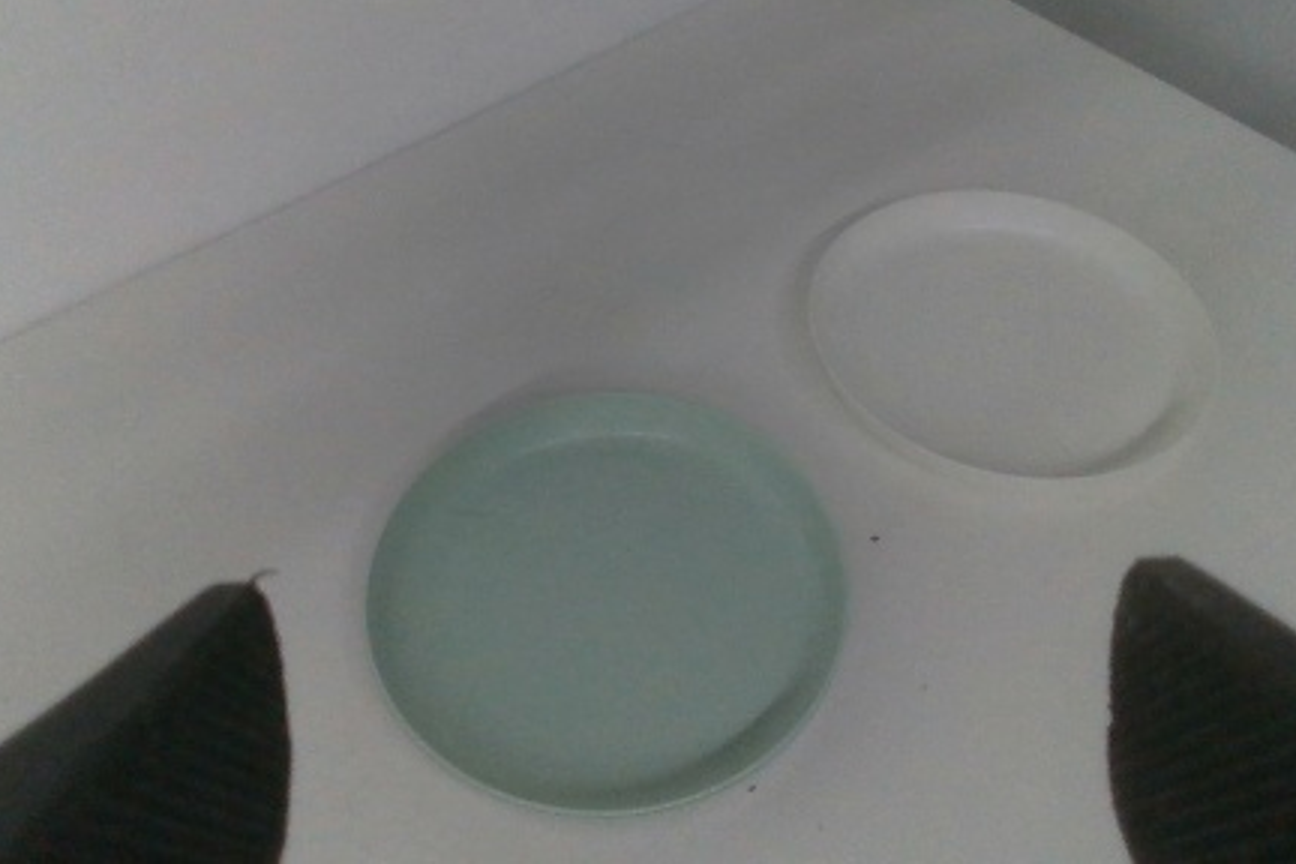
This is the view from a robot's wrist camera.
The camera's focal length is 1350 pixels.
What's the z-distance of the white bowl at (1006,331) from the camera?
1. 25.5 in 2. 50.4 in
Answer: 1. 25.5 in
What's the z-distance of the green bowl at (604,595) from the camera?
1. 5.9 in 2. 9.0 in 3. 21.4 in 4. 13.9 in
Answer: 3. 21.4 in
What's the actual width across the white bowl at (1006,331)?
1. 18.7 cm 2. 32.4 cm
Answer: 1. 18.7 cm
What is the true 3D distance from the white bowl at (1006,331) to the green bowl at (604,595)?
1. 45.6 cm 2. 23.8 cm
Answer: 2. 23.8 cm
